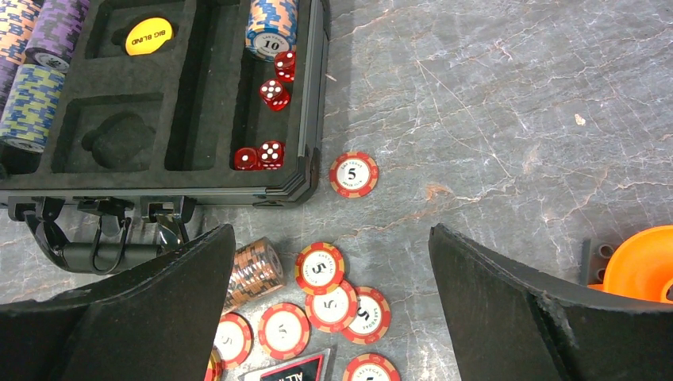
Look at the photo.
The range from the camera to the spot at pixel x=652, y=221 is 23.6 cm.
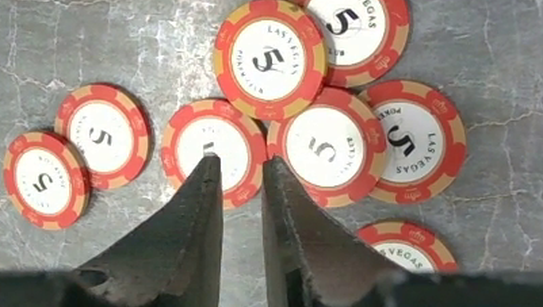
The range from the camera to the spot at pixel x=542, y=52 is 17.3 cm.
